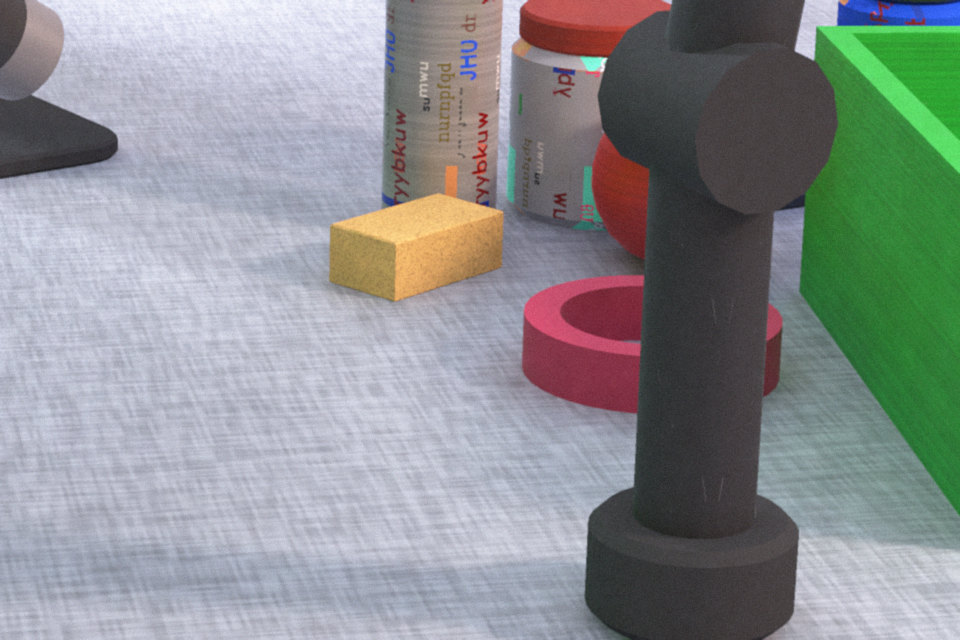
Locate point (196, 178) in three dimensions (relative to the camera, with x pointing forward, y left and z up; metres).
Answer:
(1.576, 0.137, 0.069)

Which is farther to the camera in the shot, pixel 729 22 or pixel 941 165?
pixel 941 165

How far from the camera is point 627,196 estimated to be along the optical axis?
4.690 ft

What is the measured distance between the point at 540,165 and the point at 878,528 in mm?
384

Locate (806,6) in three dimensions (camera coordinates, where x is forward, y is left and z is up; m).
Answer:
(1.973, -0.198, 0.190)

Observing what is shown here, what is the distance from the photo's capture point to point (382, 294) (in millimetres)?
1406

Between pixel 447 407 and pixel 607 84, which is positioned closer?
pixel 607 84

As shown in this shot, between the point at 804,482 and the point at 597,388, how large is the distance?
10.6 centimetres

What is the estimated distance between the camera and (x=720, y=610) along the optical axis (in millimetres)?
1058

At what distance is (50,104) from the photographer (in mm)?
1661

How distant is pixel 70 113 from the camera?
1.645 m

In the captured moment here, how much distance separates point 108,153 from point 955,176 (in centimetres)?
54.6

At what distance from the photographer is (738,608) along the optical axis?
41.74 inches

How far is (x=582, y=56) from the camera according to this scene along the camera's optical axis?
1488 mm

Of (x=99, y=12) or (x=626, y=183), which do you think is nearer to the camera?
(x=626, y=183)

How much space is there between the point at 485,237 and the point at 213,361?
170mm

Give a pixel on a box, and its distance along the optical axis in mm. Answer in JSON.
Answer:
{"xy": [415, 247], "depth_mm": 1405}

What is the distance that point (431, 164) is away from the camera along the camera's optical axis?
1470mm
